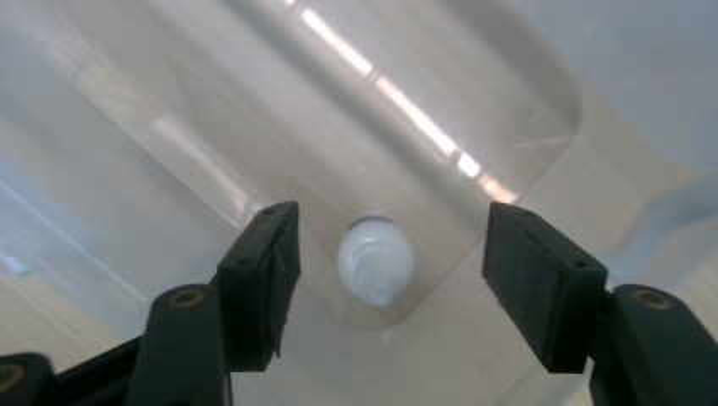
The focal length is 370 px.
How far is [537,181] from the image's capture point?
0.199 metres

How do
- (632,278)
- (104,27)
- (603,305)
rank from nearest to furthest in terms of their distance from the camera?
(603,305) → (104,27) → (632,278)

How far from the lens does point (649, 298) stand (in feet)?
0.219

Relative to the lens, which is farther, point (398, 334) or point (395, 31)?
point (398, 334)

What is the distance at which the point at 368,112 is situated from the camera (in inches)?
7.59

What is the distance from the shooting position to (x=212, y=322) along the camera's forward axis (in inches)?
2.39

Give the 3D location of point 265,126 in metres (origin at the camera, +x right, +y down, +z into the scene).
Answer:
(-0.048, -0.041, 0.193)

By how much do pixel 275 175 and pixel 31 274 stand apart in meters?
0.145

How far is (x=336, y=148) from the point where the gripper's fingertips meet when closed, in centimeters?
9.3

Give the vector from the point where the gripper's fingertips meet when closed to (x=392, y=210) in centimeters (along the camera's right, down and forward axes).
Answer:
(1.0, -0.5, 8.7)

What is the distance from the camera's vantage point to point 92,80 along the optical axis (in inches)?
7.39

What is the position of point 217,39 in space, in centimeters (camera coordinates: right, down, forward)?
(-7.1, -8.4, 18.6)

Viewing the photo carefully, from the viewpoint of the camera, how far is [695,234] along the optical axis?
0.674 feet

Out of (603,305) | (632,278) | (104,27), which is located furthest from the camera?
(632,278)

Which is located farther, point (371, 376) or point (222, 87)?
point (371, 376)

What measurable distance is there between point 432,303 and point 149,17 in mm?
212

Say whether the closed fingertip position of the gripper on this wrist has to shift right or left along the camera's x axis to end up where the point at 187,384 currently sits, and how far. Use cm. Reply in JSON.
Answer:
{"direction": "left", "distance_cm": 3.2}

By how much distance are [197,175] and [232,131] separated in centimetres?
3.0

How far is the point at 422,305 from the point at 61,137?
0.213m

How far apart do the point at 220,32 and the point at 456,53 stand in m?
0.121

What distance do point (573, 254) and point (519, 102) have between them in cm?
14.1

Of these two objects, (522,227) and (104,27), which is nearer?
(522,227)

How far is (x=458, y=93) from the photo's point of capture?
0.192m

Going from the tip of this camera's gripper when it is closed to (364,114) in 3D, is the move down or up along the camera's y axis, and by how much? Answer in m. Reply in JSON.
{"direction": "up", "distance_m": 0.055}

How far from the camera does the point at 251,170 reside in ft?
0.641

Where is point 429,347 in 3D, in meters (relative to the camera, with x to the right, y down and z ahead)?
(0.041, 0.082, 0.210)

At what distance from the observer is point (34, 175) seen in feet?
0.635
